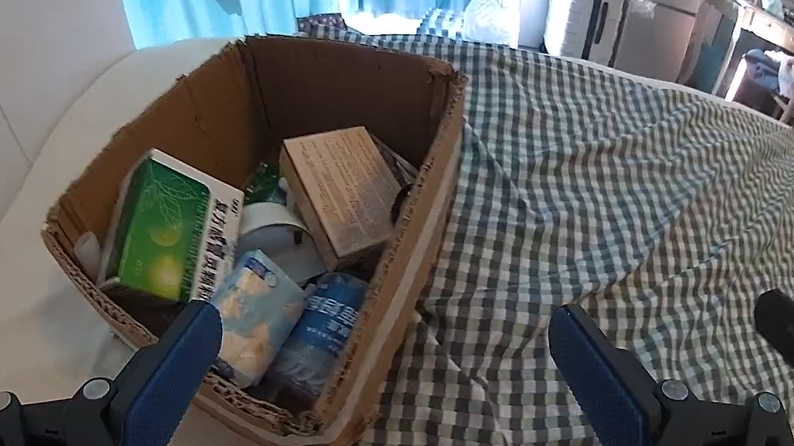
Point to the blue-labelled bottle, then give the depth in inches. (322, 334), 9.7 in
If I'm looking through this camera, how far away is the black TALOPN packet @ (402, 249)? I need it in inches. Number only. no black TALOPN packet in this image
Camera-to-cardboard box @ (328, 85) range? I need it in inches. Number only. 14.3
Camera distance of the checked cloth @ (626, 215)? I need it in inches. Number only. 15.1
